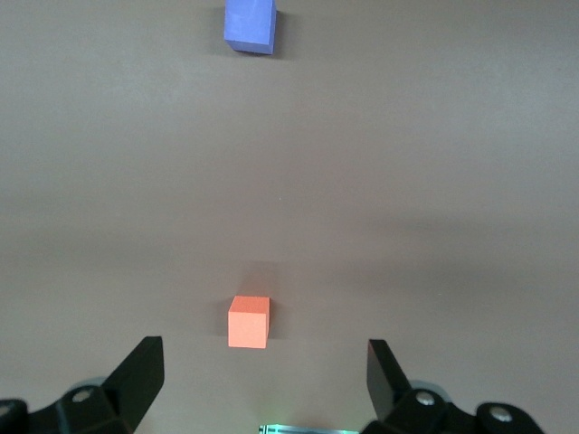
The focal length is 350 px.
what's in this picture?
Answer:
A wrist-cam style view of a plain grey surface with an orange block, a blue block, a shiny teal edge at the bottom and two black gripper fingers.
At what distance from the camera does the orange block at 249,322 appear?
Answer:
56.1 centimetres
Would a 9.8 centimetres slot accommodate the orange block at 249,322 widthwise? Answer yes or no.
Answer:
yes
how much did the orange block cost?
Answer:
can't tell from the photo
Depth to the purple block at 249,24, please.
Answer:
44.7 centimetres
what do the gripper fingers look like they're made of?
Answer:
black plastic or painted metal
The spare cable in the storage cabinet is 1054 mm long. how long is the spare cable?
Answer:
1054 mm
